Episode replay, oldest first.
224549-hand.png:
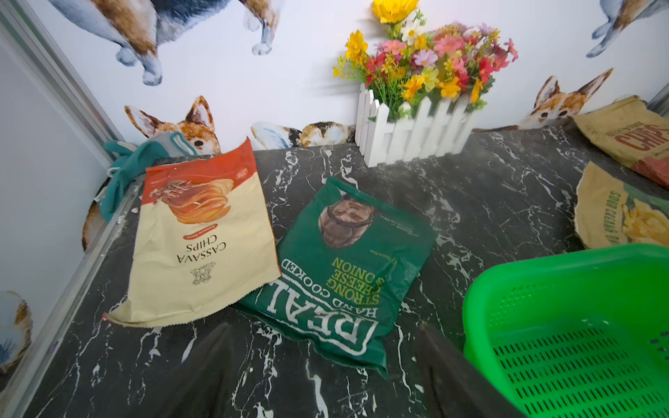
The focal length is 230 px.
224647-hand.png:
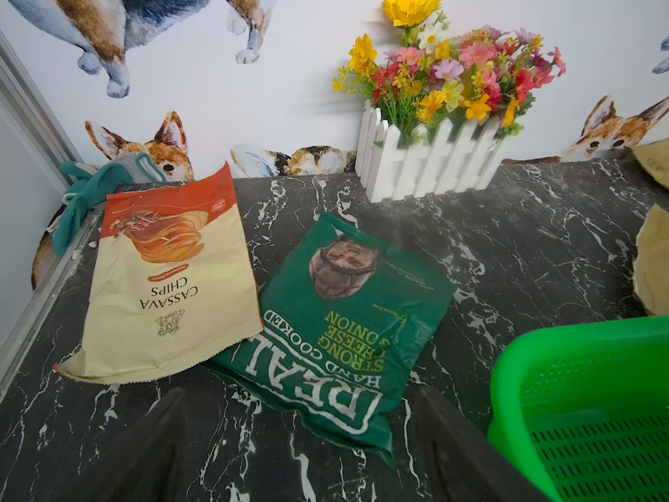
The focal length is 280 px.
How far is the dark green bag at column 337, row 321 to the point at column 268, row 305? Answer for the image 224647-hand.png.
That's roughly 0.07 m.
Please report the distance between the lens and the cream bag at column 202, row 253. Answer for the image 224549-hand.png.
0.33 m from the camera.
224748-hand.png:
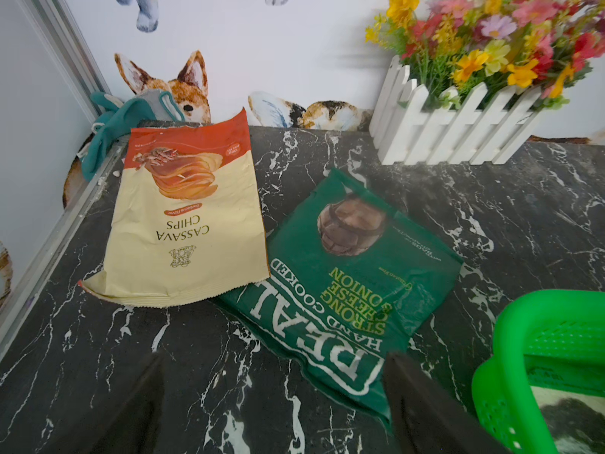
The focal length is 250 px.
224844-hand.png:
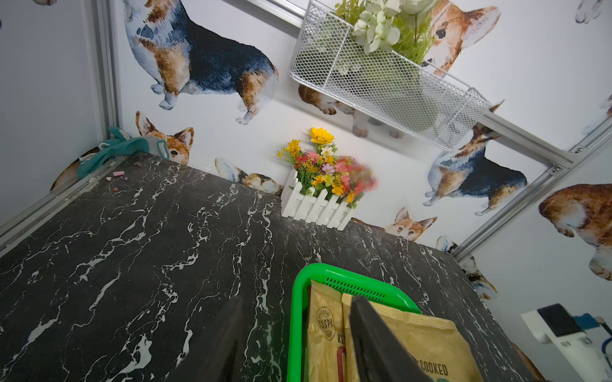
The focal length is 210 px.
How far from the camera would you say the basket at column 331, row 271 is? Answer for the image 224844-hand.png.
It's 0.41 m away.
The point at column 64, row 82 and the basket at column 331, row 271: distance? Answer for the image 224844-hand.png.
About 0.61 m.
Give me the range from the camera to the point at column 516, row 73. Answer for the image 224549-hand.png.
Around 0.47 m.
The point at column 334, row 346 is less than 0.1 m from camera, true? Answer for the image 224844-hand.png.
no
